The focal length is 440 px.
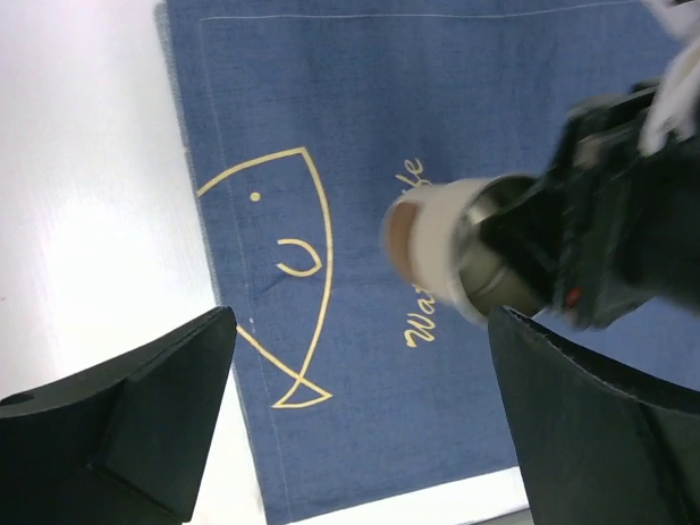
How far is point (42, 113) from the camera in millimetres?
290

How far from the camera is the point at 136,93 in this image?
29.6 cm

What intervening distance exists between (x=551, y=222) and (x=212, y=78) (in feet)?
0.769

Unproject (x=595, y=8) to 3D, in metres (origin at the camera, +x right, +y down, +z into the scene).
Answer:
(0.188, -0.195, 0.332)

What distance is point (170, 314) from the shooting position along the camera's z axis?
0.335 metres

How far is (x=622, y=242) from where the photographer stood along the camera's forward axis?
6.54 inches

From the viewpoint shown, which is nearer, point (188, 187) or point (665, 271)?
point (665, 271)

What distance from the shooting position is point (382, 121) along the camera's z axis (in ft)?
1.064

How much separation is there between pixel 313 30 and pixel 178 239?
175 millimetres

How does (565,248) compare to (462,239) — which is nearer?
(565,248)

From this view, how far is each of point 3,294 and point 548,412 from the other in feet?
1.170

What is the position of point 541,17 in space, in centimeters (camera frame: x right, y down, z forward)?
(14.4, -18.4, 32.6)

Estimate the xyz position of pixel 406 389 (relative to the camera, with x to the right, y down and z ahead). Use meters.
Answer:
(0.049, 0.110, 0.383)

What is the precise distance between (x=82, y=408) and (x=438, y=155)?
0.308 m

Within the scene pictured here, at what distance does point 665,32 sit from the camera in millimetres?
345

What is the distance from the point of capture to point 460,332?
378 mm

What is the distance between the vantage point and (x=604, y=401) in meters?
0.077

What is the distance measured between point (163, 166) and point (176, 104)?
43mm

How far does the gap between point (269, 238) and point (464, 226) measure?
0.509 ft

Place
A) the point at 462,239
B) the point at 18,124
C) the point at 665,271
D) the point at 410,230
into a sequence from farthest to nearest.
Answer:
1. the point at 18,124
2. the point at 410,230
3. the point at 462,239
4. the point at 665,271

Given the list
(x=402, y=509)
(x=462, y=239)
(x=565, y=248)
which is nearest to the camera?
(x=565, y=248)

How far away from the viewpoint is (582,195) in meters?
0.170

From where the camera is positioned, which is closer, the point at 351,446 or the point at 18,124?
the point at 18,124
